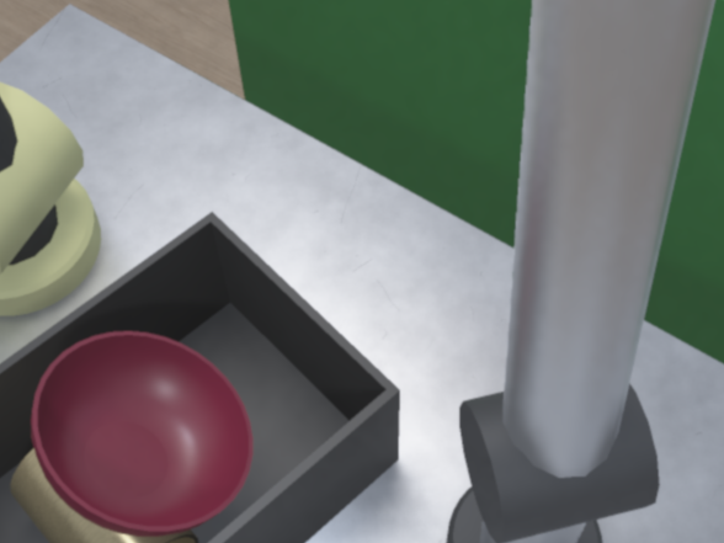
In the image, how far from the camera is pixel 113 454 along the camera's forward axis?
2.335ft

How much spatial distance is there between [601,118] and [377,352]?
19.52 inches

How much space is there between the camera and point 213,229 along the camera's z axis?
79.0 centimetres

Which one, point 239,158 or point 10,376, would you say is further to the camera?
point 239,158

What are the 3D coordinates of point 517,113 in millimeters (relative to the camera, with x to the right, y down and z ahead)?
(168, -170, 1151)

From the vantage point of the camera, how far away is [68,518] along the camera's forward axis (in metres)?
0.711

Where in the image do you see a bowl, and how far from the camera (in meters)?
[140, 434], 0.731 meters

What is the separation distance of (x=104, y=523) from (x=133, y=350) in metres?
0.135

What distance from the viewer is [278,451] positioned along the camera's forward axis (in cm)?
81.1

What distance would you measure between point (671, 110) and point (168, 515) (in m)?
0.446

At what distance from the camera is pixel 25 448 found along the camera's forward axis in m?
0.802

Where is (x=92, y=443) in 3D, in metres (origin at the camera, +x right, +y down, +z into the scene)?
(-0.179, 0.114, 0.710)

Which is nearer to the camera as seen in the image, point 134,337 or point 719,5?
point 134,337

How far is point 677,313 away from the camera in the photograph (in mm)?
1239

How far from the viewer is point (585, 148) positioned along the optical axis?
15.52 inches

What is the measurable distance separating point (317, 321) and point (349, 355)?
0.033m

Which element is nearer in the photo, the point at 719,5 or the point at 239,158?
the point at 719,5

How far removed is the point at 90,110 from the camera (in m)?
1.000
